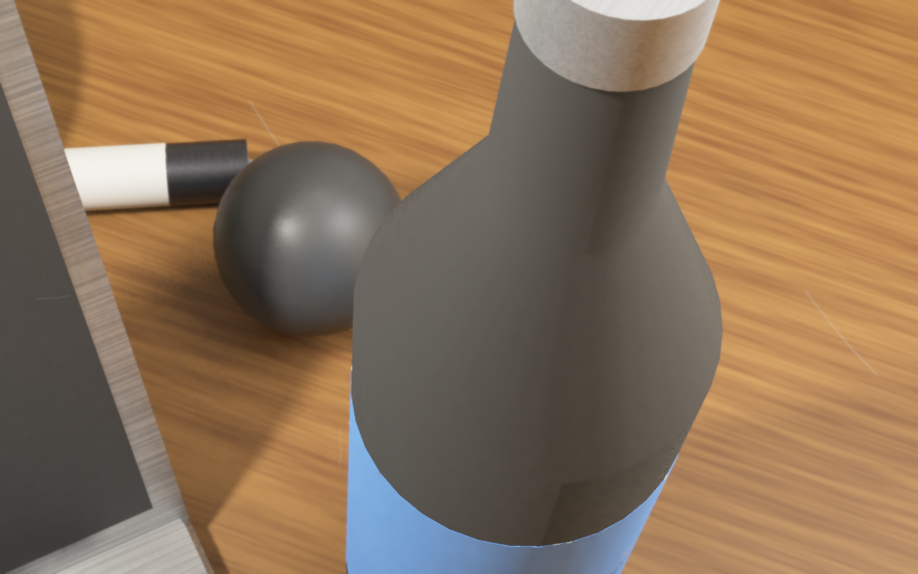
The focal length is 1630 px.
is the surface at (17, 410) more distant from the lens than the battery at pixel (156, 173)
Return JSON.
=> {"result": false}
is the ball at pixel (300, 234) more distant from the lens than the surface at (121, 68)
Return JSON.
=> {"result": false}
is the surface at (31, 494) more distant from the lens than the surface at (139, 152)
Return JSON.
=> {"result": false}
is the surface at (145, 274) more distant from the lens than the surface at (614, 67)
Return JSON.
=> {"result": true}
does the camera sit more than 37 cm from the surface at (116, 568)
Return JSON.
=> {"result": true}
